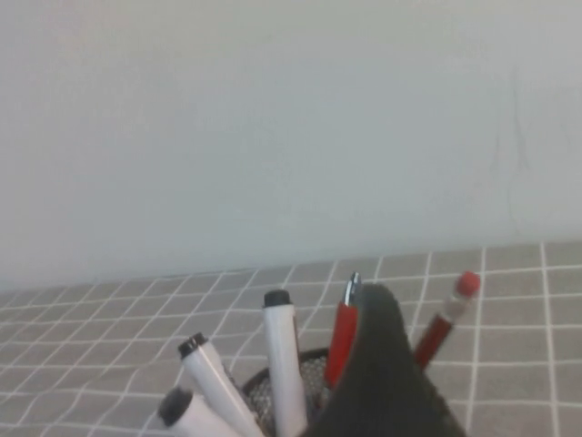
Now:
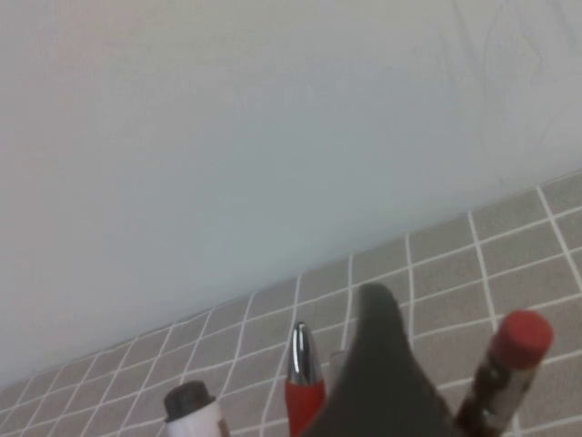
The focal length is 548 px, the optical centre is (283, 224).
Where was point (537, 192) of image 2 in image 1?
[540, 246]
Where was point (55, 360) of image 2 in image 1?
[118, 275]
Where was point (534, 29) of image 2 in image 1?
[571, 123]
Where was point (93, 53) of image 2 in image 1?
[231, 49]
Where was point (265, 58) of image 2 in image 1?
[360, 89]
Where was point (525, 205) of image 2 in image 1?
[528, 253]
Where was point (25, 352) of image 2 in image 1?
[97, 262]
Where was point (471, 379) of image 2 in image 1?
[448, 362]
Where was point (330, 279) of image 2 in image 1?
[360, 269]
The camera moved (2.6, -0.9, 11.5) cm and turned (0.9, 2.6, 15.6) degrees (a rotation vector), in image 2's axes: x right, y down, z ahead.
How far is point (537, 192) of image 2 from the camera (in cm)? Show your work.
In image 1: (540, 246)
Lens distortion: small
With the camera's turn undone = (540, 246) rotated by (-0.9, -2.6, -15.6) degrees = (508, 189)
Disparity in x = 508 - 537 = -29 px
Pixels from centre = 508 - 283 = 225 px
Depth = (focal length * move right - pixels from centre * move ahead) / disparity = (548 * 2.6 - 225 * 11.5) / (-29) = (1424.8 - 2587.5) / (-29) = -1162.7 / (-29) = 40.1 cm
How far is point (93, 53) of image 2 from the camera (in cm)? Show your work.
In image 1: (231, 49)
Lens distortion: small
With the camera's turn undone = (231, 49) rotated by (-0.9, -2.6, -15.6) degrees = (162, 81)
Disparity in x = 162 - 93 = 69 px
Pixels from centre = 162 - 283 = -121 px
Depth = (focal length * move right - pixels from centre * move ahead) / disparity = (548 * 2.6 - (-121) * 11.5) / 69 = (1424.8 - (-1391.5)) / 69 = 2816.3 / 69 = 40.8 cm
